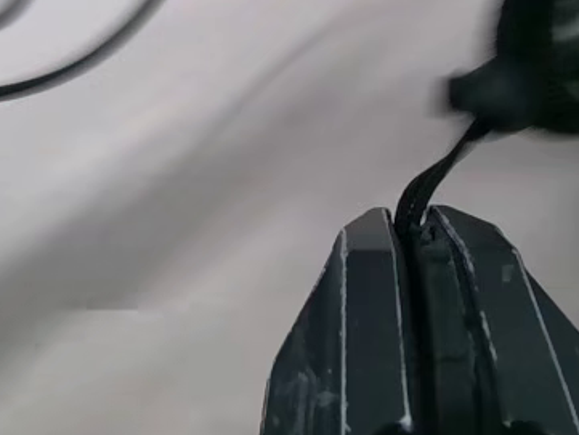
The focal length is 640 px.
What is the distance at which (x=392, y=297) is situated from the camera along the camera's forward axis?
0.229ft

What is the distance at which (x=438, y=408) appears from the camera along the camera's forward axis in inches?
2.54

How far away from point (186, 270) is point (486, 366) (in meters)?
0.15

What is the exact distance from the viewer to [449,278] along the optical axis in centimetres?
7.4

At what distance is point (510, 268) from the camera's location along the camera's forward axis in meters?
0.07

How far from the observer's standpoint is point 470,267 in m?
0.07

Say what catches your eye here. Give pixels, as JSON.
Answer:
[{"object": "thin black drawstring cord", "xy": [437, 177]}]

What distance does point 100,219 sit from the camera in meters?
0.24

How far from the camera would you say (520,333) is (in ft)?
0.21

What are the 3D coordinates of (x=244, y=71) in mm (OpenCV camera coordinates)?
(-19, -64, 277)

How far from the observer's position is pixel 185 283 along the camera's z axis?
0.668ft

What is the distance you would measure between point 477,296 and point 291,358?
2.1cm

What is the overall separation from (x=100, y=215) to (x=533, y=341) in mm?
207

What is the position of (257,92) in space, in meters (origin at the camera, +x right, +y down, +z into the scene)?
(-0.013, -0.053, 0.264)
